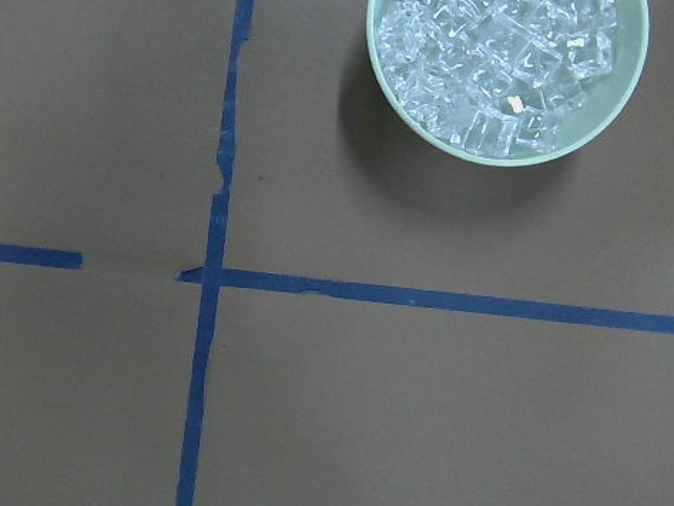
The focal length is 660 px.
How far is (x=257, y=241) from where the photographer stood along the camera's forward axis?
0.37 meters

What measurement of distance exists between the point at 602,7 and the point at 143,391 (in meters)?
0.32

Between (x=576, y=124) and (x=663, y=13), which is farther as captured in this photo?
(x=663, y=13)

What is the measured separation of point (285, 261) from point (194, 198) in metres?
0.06

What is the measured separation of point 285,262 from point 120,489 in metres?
0.15

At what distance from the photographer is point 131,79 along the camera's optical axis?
0.36 m

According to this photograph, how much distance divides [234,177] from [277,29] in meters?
0.09

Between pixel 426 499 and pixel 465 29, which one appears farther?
pixel 426 499

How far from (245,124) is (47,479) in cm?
22.5

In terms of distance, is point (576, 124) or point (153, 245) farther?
point (153, 245)

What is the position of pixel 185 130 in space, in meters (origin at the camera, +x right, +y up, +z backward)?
(-0.084, 0.068, -0.363)

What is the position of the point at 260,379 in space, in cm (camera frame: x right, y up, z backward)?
(-4.3, -7.0, -36.8)

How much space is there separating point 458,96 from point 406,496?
0.22 metres

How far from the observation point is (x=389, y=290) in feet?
1.21

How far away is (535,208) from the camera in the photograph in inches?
14.67

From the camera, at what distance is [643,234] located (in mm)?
375

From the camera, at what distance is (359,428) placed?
0.37 metres

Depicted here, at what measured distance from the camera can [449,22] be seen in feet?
1.10

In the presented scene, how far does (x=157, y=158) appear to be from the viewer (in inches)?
14.27

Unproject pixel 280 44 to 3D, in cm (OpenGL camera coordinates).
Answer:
(-3.2, 11.6, -36.4)

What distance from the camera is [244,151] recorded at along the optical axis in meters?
0.36
